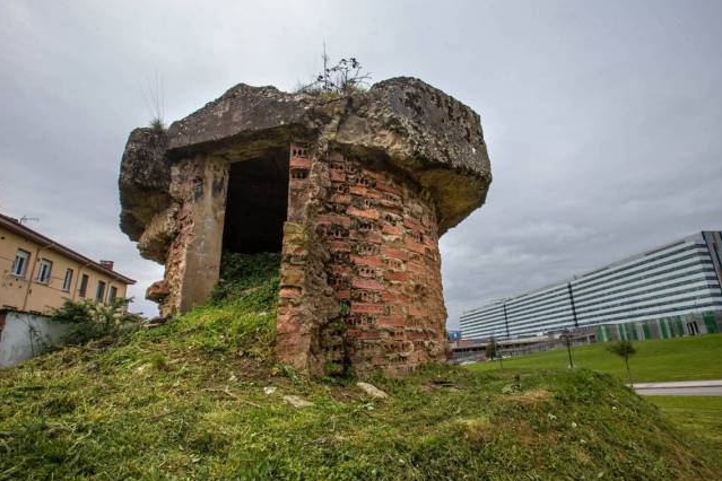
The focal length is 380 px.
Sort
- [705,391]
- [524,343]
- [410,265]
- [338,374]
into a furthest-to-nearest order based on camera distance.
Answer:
[524,343] > [705,391] > [410,265] > [338,374]

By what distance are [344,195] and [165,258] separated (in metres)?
3.96

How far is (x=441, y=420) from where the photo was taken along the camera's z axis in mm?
2426

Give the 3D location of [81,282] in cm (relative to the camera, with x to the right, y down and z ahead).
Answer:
(-1510, 230, 2080)

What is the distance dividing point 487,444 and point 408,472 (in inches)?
24.8

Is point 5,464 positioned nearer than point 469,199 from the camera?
Yes

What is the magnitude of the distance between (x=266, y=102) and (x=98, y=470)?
166 inches

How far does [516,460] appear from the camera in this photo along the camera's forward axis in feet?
6.73

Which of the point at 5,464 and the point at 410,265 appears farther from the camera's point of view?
the point at 410,265

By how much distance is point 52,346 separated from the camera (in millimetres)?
5103

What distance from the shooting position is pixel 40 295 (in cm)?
1752

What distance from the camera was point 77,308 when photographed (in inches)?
217

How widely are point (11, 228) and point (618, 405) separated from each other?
20400mm

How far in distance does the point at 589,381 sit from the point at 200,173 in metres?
5.33

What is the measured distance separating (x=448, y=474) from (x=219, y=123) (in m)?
4.71

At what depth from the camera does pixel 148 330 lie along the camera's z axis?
4164 millimetres

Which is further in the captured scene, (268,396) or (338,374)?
(338,374)

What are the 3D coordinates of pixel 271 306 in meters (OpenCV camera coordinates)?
(-0.99, 0.73, 4.22)

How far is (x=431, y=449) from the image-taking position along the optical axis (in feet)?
6.23

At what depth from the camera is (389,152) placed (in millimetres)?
4449

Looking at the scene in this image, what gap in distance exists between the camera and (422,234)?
5043mm

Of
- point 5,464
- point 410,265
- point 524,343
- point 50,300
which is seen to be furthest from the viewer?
point 524,343

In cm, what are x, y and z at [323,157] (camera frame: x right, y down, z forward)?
(-43, -96, 446)
